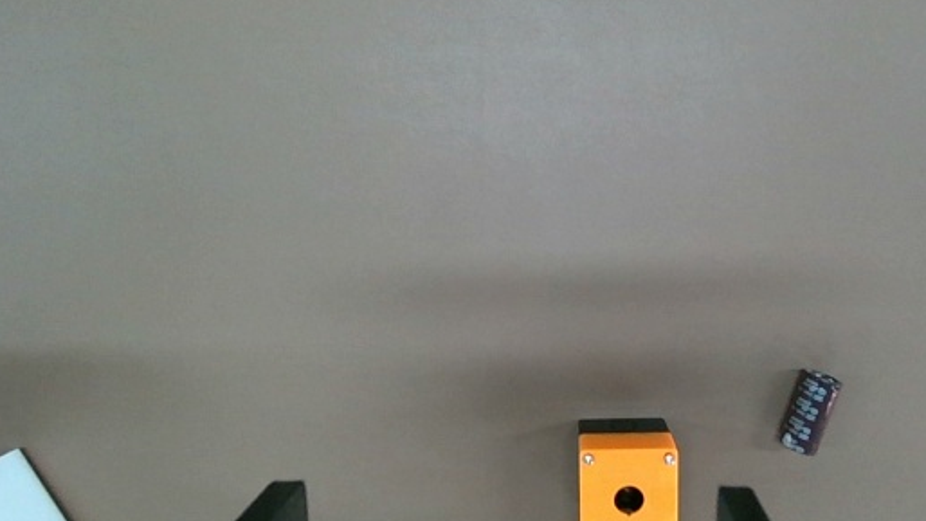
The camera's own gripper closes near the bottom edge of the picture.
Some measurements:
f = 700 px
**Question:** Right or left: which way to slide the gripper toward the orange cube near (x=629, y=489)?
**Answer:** right

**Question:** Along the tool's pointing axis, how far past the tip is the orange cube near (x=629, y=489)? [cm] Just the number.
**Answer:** 35.0

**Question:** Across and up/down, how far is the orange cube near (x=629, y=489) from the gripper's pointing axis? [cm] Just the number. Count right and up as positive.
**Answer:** [6.4, -16.5]

